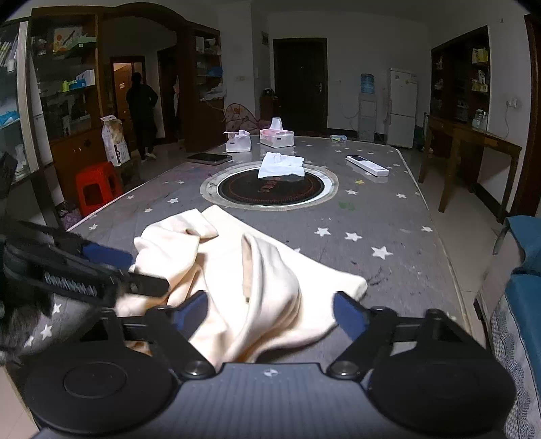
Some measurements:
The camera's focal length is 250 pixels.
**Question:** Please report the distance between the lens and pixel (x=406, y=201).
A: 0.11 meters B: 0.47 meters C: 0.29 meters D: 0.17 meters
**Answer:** B

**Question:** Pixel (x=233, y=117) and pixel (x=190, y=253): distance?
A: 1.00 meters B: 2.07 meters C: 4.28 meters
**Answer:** C

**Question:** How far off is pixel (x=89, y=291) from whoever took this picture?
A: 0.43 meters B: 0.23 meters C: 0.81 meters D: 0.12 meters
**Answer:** D

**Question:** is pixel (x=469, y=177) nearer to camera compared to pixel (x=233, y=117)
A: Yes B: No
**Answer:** A

